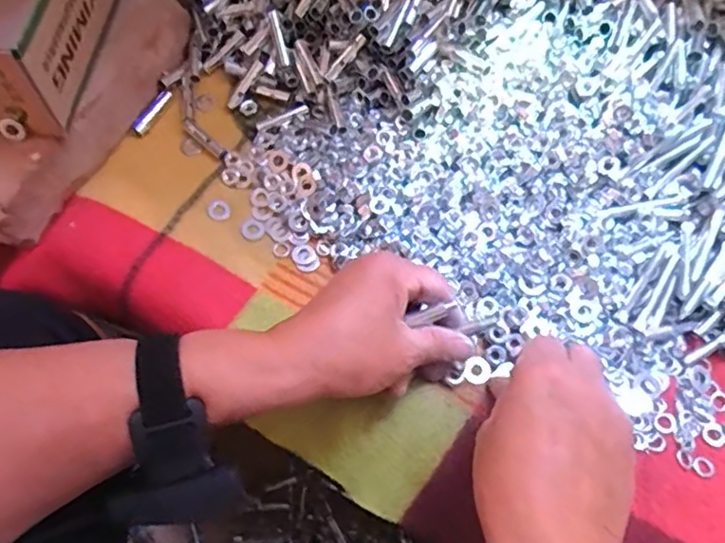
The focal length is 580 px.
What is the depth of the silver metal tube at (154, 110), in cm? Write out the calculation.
Edge pixels: (169, 90), (135, 135)
Real size ≈ 4.5 cm
Size in pixels = √((169 - 135)² + (135 - 90)²) = 56 px
Depth = focal length · real size / size in pixels = 580 · 4.5 / 56 = 46.6 cm
